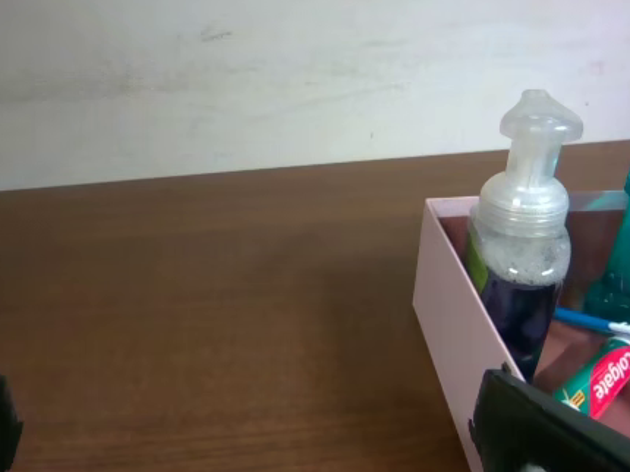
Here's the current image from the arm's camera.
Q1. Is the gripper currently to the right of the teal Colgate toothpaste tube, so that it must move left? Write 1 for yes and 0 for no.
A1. 0

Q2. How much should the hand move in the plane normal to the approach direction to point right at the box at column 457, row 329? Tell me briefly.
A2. It's 12.0 centimetres right and 9.9 centimetres down.

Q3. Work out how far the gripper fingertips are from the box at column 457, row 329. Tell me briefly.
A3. I estimate 21.5 centimetres.

